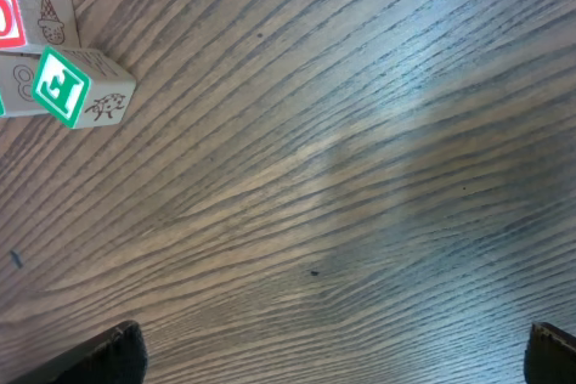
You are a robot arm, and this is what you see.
1. you're the gripper. is the red-faced cube @ (24, 11) less than 50 centimeters from your fingertips? Return a boolean.
true
